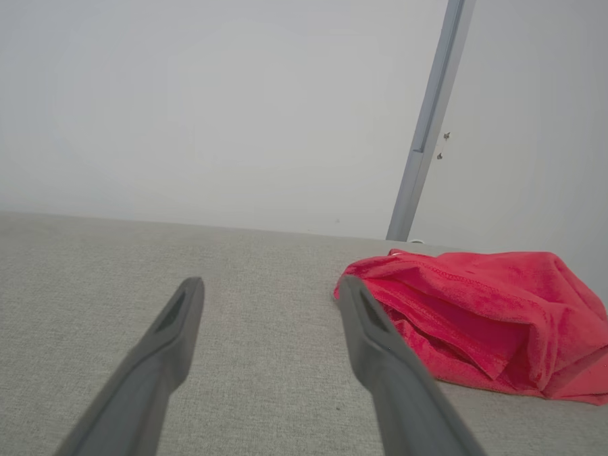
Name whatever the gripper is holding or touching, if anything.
Nothing

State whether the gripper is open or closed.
The gripper is open.

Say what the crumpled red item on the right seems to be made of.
Soft fabric

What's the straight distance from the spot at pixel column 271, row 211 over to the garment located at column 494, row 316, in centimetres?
47

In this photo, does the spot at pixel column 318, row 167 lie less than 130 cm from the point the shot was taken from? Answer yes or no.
Yes.

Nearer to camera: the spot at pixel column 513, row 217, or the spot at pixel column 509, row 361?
spot at pixel column 509, row 361

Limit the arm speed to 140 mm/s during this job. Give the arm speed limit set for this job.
The arm speed limit is 140 mm/s.

